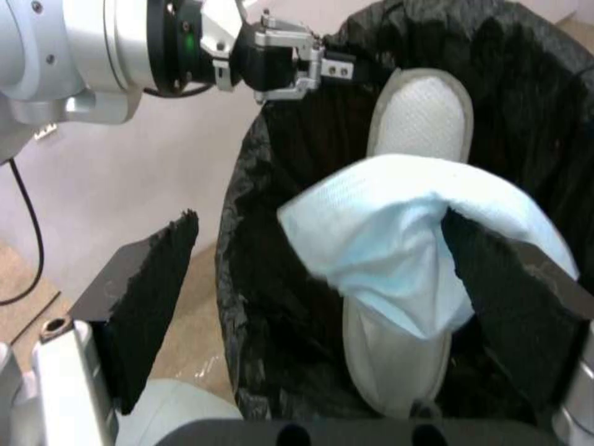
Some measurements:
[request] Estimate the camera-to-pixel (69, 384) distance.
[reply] 2.4in
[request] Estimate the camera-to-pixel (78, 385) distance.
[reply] 2.5in
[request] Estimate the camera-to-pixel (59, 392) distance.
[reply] 2.4in
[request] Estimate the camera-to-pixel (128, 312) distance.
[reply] 3.1in
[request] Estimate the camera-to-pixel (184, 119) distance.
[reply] 27.7in
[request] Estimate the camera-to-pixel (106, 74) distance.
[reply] 11.4in
